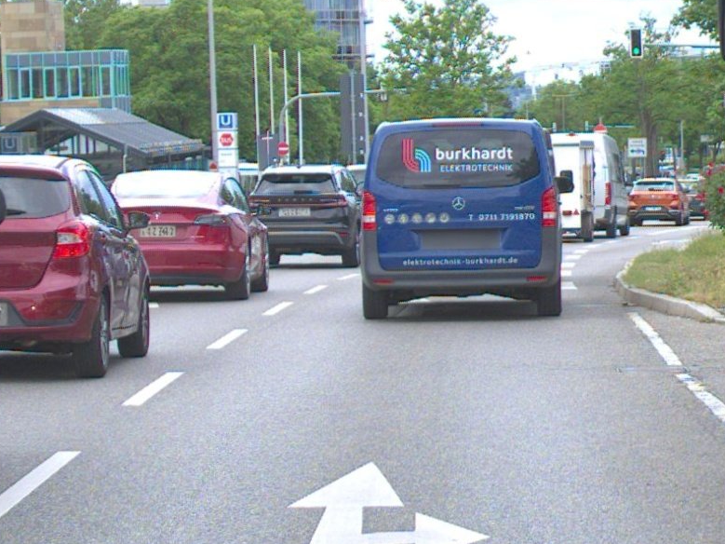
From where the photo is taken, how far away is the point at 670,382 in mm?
21283

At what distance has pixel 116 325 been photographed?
69.5ft

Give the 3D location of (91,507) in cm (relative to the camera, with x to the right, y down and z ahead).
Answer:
(-118, 102, 1406)

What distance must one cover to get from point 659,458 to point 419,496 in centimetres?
195

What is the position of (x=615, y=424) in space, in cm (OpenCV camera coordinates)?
(143, 86, 1804)

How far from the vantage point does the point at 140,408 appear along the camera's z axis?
19079 millimetres

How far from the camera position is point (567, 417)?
18.4 metres

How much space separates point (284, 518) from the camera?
530 inches

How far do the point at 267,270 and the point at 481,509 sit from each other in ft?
68.8

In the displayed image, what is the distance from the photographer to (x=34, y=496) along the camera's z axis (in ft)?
47.0

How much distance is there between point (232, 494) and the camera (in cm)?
1442

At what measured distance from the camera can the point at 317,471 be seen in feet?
50.6

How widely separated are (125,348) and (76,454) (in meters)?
4.97

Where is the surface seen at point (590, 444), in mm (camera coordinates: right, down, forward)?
(1202, 904, 16798)

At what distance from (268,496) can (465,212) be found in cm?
1474

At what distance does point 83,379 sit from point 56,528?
8628 mm

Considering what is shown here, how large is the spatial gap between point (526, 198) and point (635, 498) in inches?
589

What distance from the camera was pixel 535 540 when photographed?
12631mm
